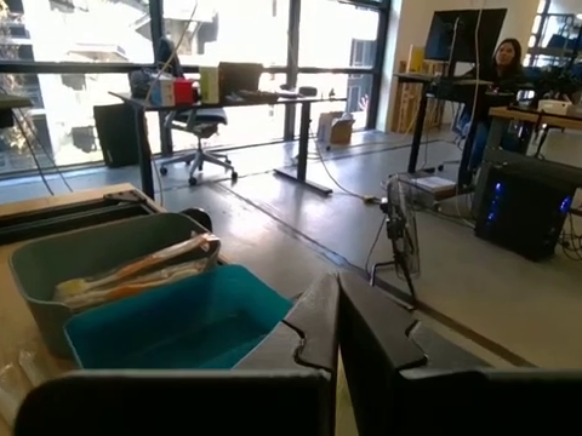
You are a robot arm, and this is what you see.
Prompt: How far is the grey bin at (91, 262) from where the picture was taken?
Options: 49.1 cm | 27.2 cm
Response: 49.1 cm

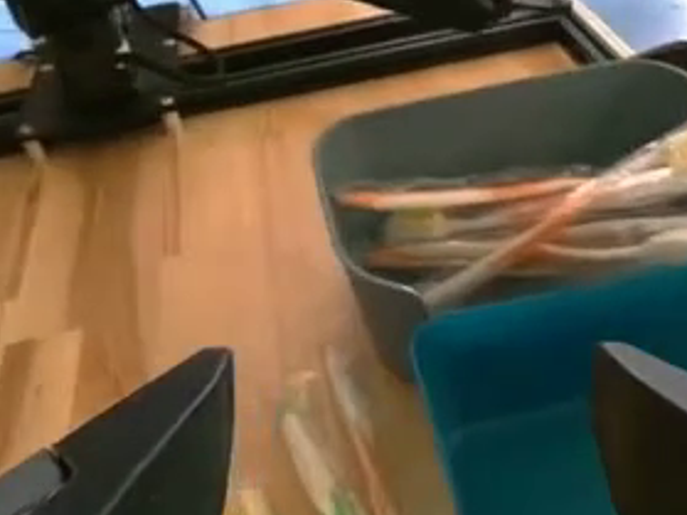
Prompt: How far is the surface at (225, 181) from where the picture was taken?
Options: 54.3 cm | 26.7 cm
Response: 54.3 cm

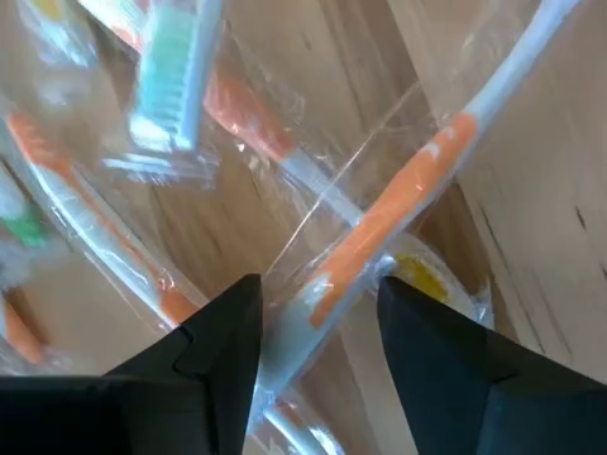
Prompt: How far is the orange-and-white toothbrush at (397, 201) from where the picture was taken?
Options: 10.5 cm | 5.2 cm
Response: 10.5 cm

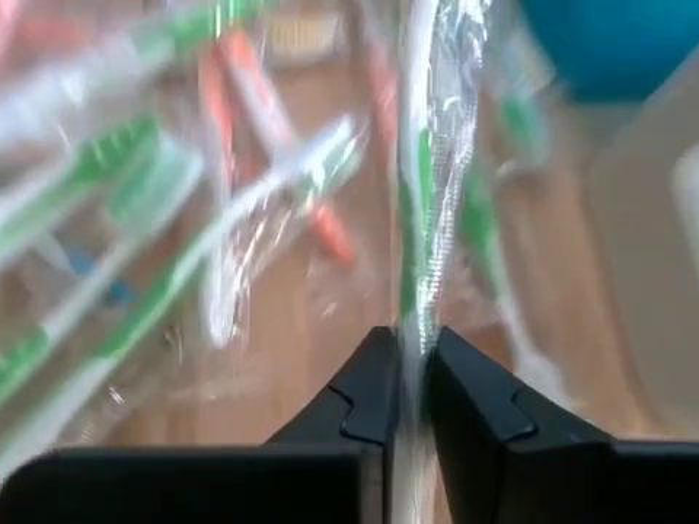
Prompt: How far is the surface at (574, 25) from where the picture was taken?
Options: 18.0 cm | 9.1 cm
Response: 18.0 cm

